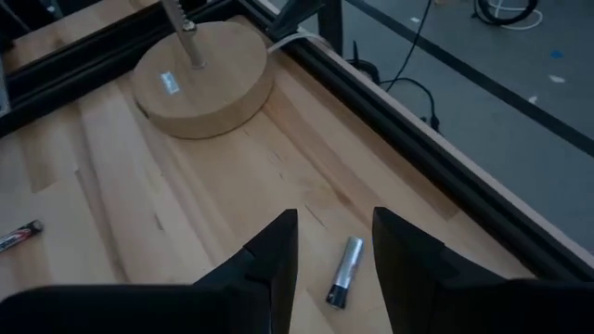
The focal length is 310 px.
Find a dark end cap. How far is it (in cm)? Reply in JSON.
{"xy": [337, 295], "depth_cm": 20.2}
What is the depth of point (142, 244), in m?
0.249
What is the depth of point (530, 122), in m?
1.208
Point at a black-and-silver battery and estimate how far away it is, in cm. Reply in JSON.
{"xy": [354, 250], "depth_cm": 21.6}
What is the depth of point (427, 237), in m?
0.079
